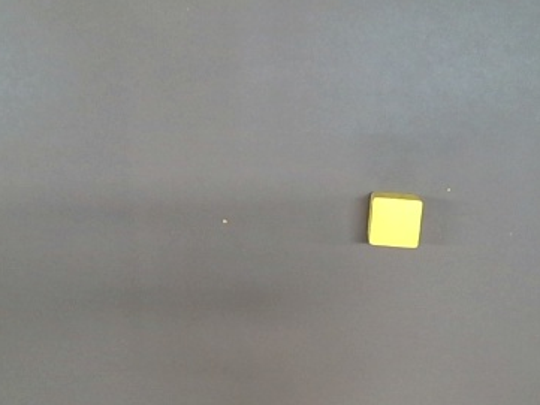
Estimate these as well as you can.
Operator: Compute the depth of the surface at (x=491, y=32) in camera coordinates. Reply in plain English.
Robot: From where the picture was taken, the surface at (x=491, y=32) is about 59 centimeters away.
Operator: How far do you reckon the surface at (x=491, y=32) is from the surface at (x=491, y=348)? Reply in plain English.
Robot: A straight line from the surface at (x=491, y=32) to the surface at (x=491, y=348) would be 34 centimeters long.
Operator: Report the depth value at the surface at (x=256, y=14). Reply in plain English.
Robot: Seen from the camera, the surface at (x=256, y=14) lies at a depth of 62 centimeters.
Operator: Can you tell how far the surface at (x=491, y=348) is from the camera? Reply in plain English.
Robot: The surface at (x=491, y=348) lies at roughly 64 centimeters from the camera.
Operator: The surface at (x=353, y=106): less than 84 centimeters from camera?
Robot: yes
